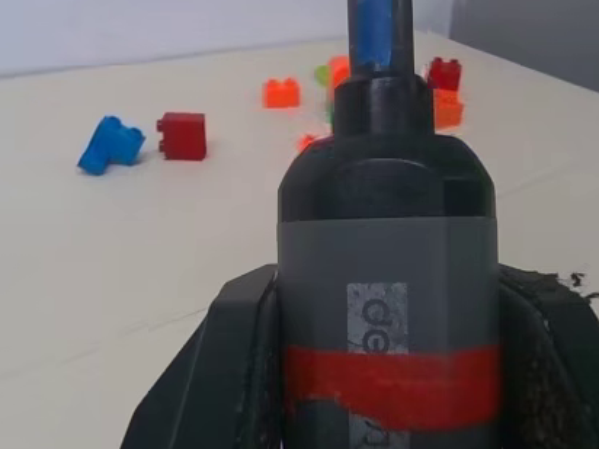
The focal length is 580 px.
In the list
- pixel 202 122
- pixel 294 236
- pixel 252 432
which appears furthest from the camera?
pixel 202 122

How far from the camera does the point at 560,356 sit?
0.064 metres

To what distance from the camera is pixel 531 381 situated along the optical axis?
0.071 metres

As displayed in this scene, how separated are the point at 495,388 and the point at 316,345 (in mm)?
25

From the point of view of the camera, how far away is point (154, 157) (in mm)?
435

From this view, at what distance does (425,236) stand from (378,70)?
27mm

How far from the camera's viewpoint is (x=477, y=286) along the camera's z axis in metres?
0.076

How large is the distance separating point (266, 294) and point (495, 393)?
3.5cm

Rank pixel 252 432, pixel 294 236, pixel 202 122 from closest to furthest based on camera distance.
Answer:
pixel 252 432, pixel 294 236, pixel 202 122

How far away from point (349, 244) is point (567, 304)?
2.9cm

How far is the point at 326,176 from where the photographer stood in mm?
80

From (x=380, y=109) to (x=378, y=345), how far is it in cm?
3.4

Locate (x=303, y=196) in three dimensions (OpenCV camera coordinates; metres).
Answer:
(0.001, -0.004, 0.083)

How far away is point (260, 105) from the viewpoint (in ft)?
1.783

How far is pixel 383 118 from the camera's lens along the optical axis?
0.084m

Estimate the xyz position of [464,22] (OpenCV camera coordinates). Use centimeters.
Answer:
(26.2, -32.1, 89.4)

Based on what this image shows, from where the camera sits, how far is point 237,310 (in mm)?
78

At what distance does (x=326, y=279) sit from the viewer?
0.257ft

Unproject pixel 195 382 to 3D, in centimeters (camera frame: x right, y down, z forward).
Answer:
(-1.2, 1.8, 6.6)

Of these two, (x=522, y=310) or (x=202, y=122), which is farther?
(x=202, y=122)

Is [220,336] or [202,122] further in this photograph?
[202,122]

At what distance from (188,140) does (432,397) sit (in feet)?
1.248
